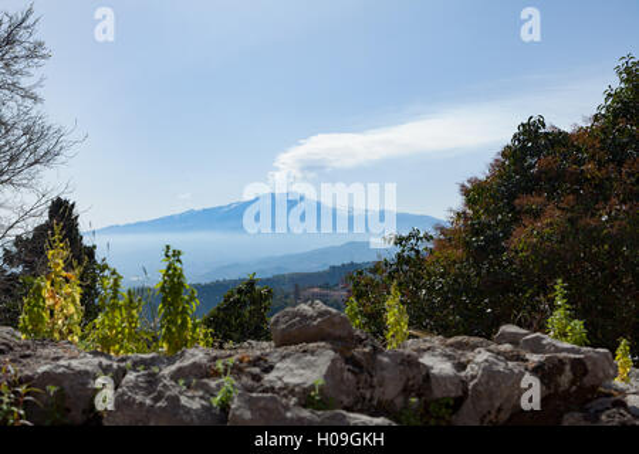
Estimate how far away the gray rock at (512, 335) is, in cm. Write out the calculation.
Endpoints: (497, 330), (529, 334)
Real size ≈ 34.9 cm
Apparent size = sqrt((529 - 497)^2 + (334 - 330)^2) = 32 px
Focal length ≈ 490 px
Distance = focal length * real size / apparent size = 490 * 34.9 / 32 = 534.4 cm
